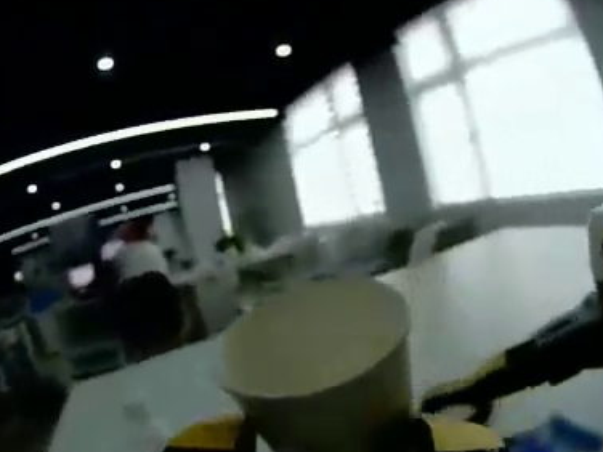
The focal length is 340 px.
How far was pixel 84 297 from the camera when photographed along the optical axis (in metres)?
2.04

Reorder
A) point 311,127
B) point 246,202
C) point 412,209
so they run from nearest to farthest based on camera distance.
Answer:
point 412,209, point 311,127, point 246,202

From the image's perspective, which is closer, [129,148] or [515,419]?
[515,419]

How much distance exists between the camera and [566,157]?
1.76 metres

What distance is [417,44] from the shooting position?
8.718 feet

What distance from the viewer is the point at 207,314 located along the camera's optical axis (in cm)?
304.1

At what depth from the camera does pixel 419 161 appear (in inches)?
115.96

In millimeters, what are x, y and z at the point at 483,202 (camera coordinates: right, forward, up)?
(1433, 2441, 224)

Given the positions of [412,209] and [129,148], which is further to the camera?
[129,148]

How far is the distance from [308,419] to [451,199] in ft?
9.66

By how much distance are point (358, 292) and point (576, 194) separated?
244.0 centimetres

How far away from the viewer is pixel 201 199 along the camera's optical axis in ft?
18.70

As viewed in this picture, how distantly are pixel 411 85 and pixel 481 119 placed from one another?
0.80 m

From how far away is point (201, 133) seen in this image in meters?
5.23

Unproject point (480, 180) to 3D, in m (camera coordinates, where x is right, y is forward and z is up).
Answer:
(1.401, 2.437, 0.403)

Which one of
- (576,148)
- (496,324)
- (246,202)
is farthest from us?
(246,202)

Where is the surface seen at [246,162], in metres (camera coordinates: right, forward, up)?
(-1.013, 6.131, 1.168)

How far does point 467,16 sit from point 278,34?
1871 mm

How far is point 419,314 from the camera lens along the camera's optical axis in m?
0.84

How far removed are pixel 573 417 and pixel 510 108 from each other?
241.5 cm

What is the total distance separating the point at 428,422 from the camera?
89 mm

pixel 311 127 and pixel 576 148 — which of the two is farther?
pixel 311 127

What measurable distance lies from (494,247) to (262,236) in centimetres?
491.7
